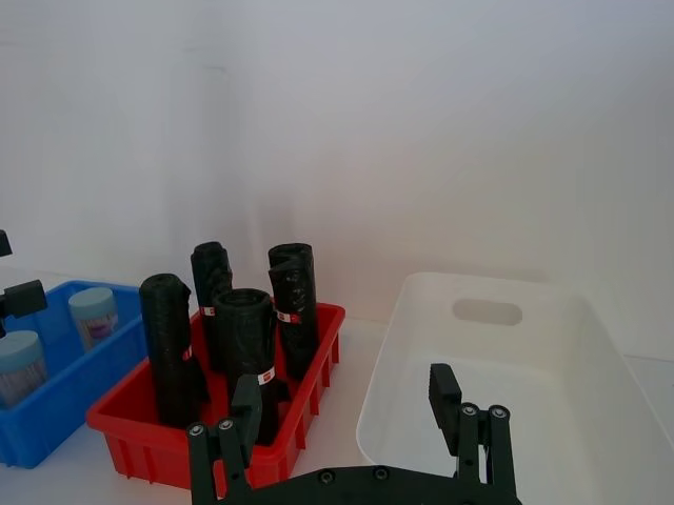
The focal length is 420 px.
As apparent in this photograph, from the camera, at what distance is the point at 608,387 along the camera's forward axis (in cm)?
34.9

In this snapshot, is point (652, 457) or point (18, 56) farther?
point (18, 56)

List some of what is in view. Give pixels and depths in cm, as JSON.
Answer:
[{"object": "cotton swabs", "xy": [93, 314], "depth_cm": 50.0}]

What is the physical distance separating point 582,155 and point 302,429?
1.368 ft

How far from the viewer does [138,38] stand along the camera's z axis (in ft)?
1.826

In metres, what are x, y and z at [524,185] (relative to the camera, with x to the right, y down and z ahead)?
(0.224, -0.080, 0.488)

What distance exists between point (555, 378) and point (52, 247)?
32.35 inches

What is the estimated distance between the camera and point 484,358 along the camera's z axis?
0.496m

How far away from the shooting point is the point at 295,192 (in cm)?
57.6

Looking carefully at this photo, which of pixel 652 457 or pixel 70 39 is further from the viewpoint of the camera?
pixel 70 39

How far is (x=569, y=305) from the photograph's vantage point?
442mm

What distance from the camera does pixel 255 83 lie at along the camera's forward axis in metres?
0.537

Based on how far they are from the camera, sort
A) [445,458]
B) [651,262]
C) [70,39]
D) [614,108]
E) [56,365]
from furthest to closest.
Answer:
[70,39] > [56,365] > [651,262] > [614,108] > [445,458]

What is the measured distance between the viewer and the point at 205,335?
48.8 centimetres

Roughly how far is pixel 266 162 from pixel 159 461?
380 mm

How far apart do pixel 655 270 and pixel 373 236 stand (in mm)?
337

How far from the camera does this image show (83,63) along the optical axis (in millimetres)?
591

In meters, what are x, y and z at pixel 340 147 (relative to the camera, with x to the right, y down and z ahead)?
(0.006, -0.136, 0.535)
